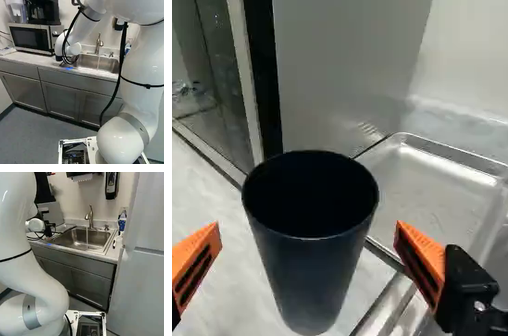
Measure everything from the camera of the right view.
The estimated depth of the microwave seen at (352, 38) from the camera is 28 cm.
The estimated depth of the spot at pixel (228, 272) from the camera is 25 cm.
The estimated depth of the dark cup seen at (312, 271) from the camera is 13 cm.
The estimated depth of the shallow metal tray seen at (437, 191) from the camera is 42 cm.
